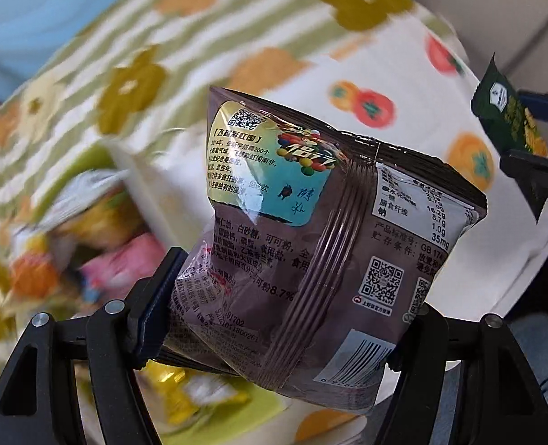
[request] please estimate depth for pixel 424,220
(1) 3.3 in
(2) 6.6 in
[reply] (1) 3.3 in
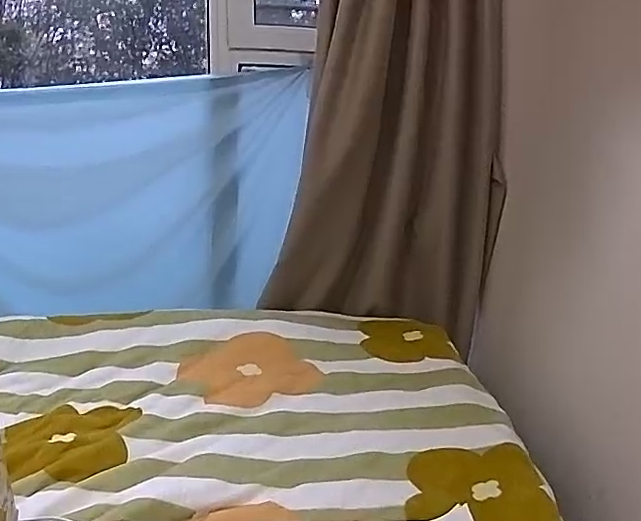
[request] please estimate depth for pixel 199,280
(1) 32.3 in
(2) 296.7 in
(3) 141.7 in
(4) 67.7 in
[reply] (4) 67.7 in
